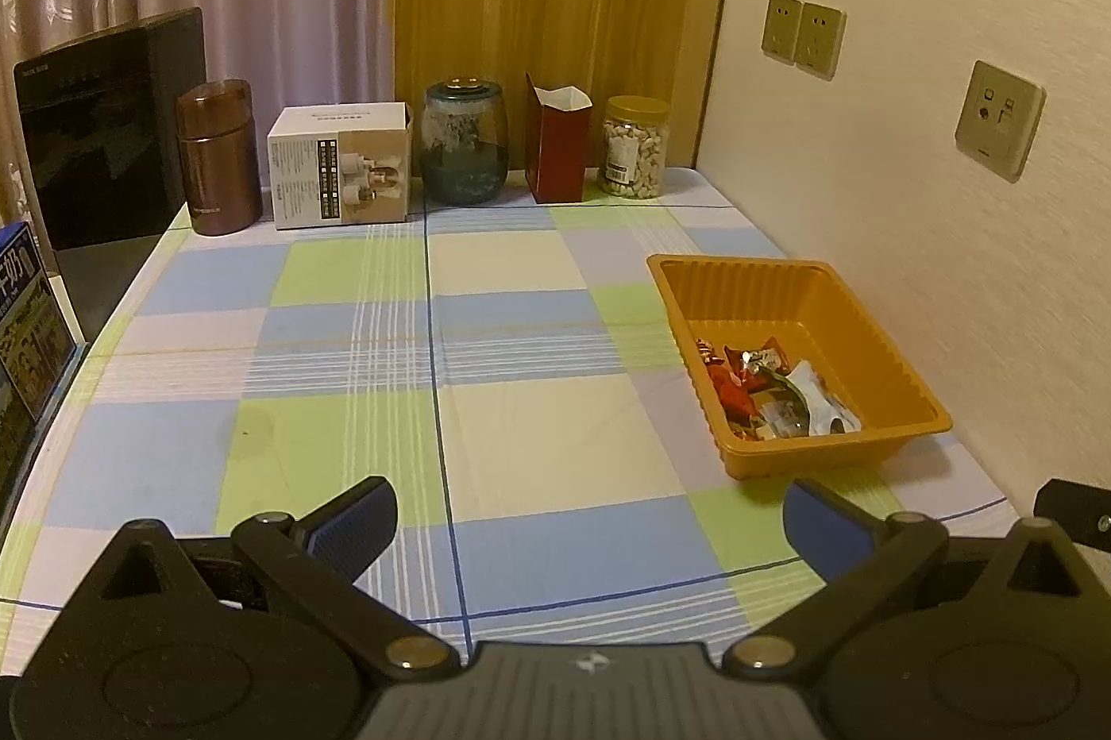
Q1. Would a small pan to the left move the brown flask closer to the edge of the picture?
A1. no

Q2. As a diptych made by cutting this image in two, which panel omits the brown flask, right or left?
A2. right

